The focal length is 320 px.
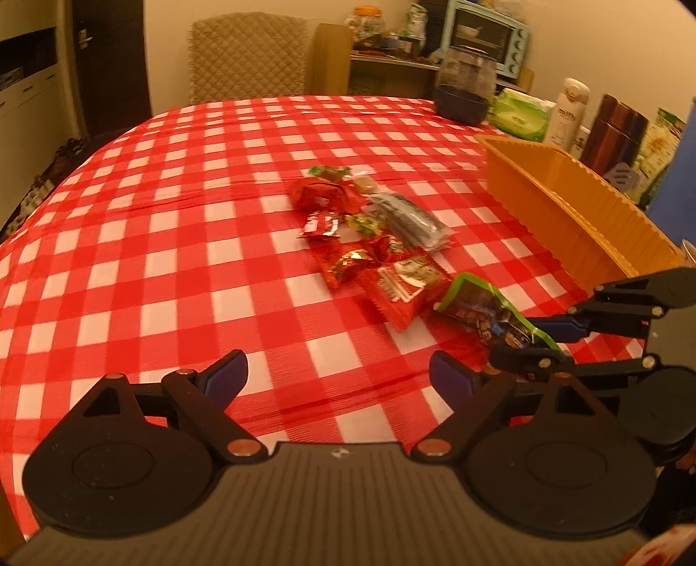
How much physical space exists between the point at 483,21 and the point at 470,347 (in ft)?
4.665

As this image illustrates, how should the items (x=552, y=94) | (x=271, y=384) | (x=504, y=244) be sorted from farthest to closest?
1. (x=552, y=94)
2. (x=504, y=244)
3. (x=271, y=384)

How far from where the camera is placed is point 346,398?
0.577 feet

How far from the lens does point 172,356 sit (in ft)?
0.594

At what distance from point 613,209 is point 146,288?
1.811ft

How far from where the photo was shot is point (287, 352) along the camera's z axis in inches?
7.64

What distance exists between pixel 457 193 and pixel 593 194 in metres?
0.231

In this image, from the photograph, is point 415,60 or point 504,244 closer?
point 504,244

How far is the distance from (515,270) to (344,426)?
21.2cm

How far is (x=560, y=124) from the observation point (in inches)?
19.25

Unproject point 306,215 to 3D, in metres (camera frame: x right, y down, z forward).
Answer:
(-0.030, -0.054, 0.294)

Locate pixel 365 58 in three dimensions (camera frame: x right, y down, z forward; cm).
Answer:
(9.0, -72.5, 91.2)

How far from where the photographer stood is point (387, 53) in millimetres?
1003

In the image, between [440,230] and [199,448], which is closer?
[199,448]

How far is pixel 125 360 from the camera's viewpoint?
17.2 cm

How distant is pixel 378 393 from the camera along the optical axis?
7.07 inches

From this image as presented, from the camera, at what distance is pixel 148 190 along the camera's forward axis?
30.6 cm

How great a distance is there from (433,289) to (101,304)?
0.246 meters

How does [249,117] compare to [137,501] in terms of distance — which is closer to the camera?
[137,501]

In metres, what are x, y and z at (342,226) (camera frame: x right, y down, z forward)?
(0.003, -0.043, 0.283)

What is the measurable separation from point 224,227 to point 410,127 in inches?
15.13

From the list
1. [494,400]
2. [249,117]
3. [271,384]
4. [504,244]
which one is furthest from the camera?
[249,117]

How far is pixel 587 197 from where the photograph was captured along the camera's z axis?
362mm
